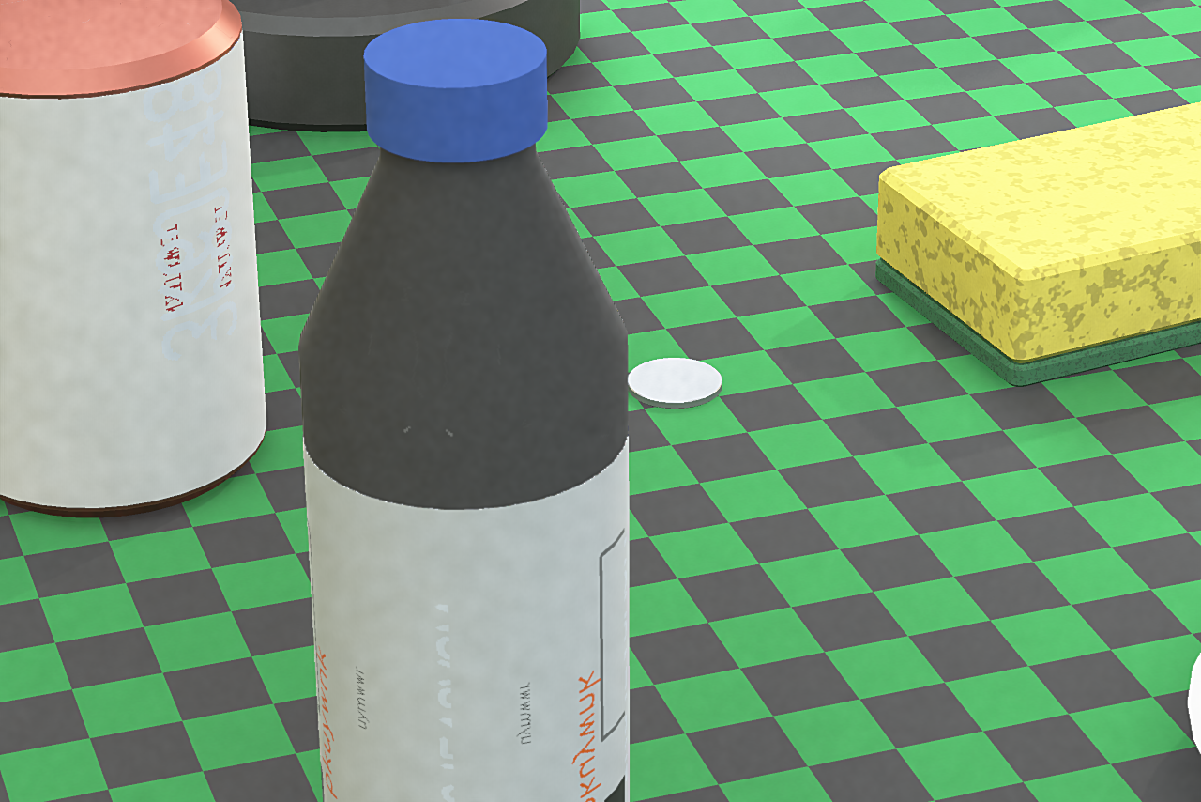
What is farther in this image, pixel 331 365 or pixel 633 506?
pixel 633 506

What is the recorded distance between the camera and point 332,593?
0.574 meters

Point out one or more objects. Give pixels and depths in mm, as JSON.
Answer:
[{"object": "coin", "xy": [675, 383], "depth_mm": 809}]

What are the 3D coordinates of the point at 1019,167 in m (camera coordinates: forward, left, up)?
(0.849, -0.107, 0.060)

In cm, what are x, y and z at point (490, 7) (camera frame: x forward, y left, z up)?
(94.8, 3.2, 11.2)

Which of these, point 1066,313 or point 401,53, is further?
point 1066,313

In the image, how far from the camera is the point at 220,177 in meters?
0.734

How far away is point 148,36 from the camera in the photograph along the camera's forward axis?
0.722m

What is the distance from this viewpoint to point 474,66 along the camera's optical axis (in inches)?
21.21

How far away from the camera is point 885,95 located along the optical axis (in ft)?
3.189

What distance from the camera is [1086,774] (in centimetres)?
66.5

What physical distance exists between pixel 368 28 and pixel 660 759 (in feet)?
1.072

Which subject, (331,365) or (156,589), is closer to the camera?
(331,365)

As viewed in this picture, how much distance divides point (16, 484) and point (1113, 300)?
26.8 centimetres

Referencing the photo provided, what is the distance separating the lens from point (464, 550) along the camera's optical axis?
0.556 metres

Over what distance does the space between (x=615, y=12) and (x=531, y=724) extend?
19.27 inches

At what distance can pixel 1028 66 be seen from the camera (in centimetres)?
99.1

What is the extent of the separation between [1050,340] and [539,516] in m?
0.280
